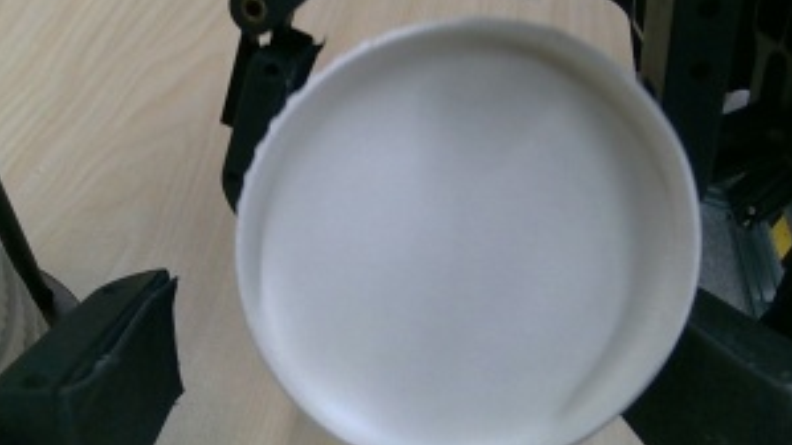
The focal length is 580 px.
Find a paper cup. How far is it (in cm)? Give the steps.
Pixel: (467, 239)
Endpoints: (237, 245), (697, 245)
Apparent span = 697 - 237 = 460 px
True span ~ 5.5 cm
Depth = focal length * true span / apparent span = 580 * 5.5 / 460 = 6.9 cm
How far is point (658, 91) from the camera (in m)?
0.100
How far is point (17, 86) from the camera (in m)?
0.263
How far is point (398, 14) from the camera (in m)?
0.357
